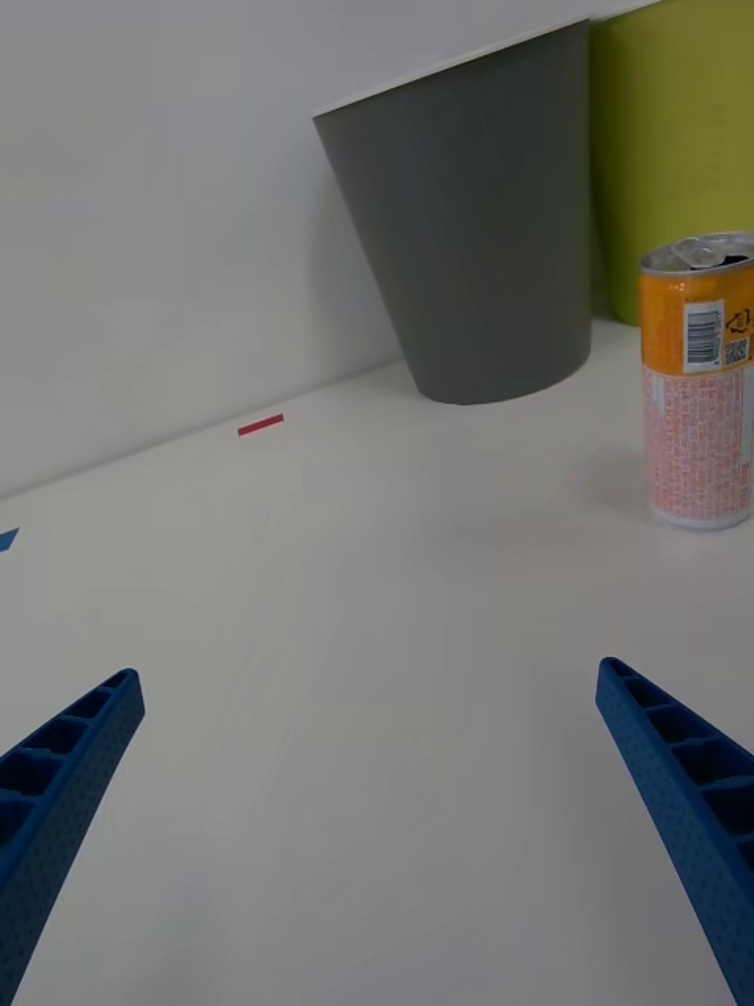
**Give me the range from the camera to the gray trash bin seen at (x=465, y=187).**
approx. 40.0 centimeters

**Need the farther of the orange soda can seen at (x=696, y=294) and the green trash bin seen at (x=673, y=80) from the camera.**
the green trash bin

